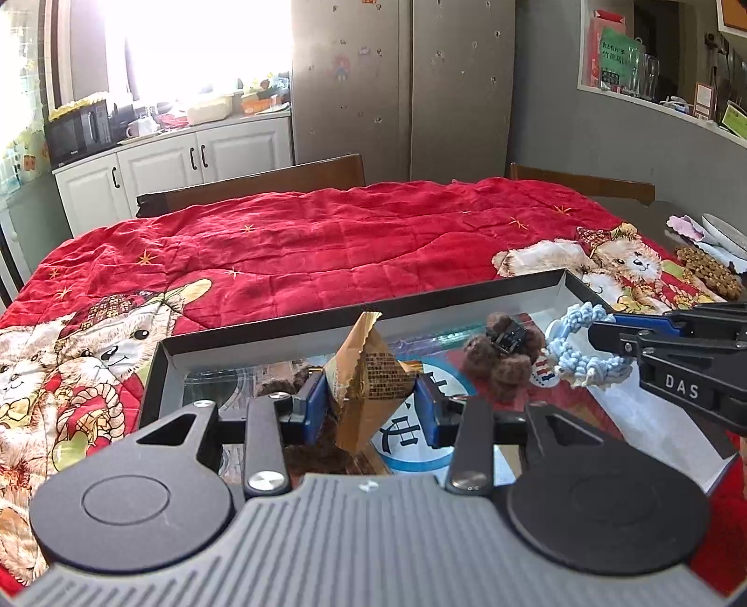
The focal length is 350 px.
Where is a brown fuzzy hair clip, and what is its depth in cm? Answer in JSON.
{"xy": [504, 371], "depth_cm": 18.9}
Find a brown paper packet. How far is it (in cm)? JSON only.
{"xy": [367, 382], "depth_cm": 13.5}
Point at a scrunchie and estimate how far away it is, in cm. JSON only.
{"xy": [579, 370], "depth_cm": 17.5}
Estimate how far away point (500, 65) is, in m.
1.14
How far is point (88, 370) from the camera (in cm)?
21.8
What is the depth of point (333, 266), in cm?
34.0
